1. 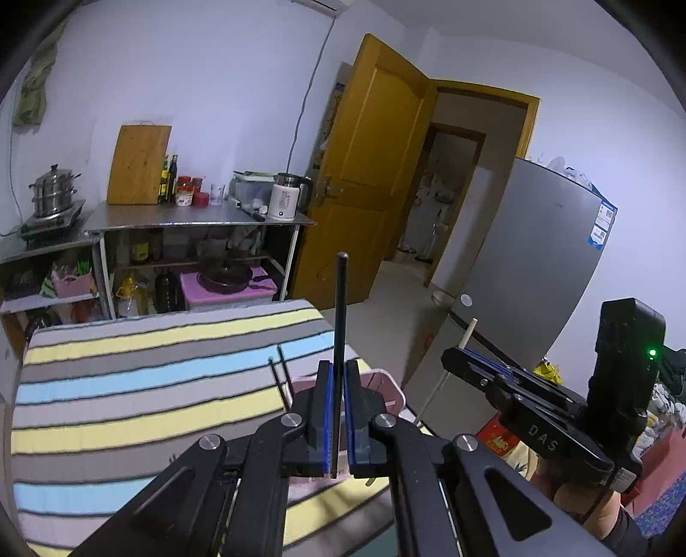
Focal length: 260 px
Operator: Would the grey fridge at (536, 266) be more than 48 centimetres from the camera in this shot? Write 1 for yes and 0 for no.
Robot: 1
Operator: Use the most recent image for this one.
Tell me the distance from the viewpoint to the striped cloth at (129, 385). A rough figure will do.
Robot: 33 centimetres
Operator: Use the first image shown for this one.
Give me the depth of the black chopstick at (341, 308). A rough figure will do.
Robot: 10 centimetres
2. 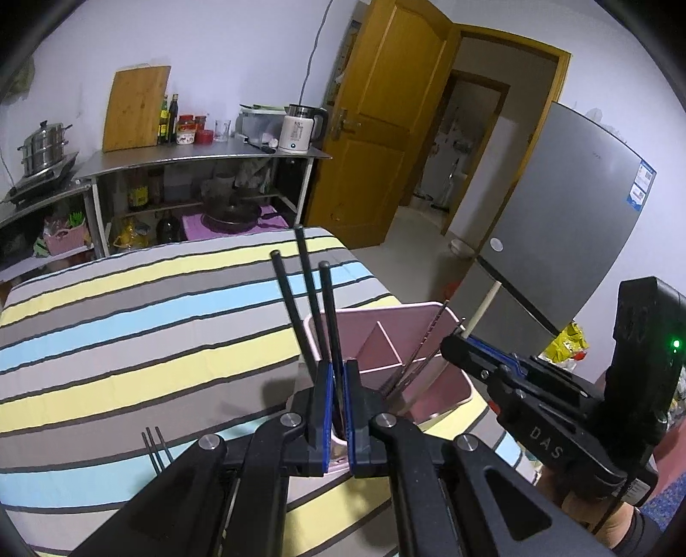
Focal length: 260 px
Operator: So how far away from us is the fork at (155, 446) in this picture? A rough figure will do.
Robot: 19 centimetres
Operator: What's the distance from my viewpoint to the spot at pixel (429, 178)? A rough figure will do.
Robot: 324 centimetres
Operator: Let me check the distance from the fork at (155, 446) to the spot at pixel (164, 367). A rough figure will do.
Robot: 10 centimetres
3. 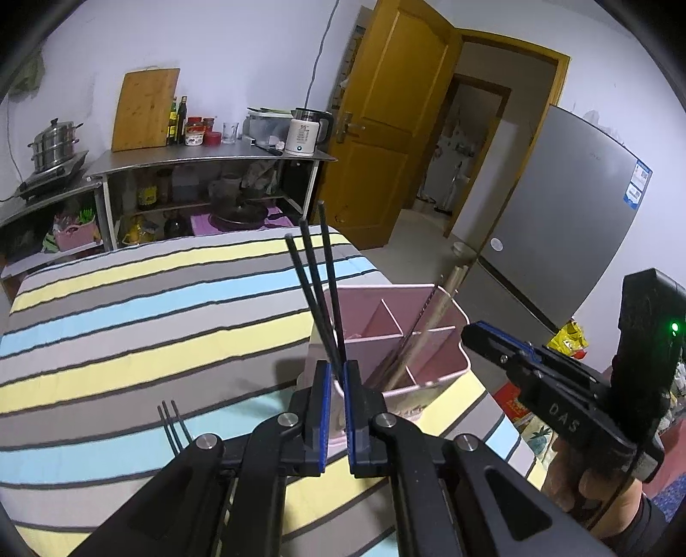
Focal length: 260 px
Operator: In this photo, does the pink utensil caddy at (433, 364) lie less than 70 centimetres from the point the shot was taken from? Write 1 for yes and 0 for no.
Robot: 1
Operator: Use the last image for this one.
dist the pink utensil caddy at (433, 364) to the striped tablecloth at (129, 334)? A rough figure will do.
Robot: 39 centimetres
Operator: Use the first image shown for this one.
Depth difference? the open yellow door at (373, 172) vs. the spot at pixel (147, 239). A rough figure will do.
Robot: 45 centimetres
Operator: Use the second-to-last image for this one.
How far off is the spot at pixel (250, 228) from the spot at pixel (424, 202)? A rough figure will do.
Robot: 288 centimetres
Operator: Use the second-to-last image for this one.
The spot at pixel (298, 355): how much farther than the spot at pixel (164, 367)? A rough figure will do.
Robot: 7 centimetres
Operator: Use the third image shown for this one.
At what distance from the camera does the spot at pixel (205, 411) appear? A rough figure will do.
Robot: 24 centimetres
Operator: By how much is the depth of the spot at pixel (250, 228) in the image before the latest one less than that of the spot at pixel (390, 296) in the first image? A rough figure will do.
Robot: 137 centimetres
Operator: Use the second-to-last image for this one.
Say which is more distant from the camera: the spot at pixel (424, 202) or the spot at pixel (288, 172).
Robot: the spot at pixel (424, 202)
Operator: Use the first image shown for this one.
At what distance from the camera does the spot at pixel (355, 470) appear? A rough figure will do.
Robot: 7 centimetres
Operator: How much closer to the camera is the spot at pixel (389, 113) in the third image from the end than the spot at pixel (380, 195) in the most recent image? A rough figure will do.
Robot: 40 centimetres
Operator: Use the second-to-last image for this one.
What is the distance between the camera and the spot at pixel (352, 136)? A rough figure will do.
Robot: 126 centimetres
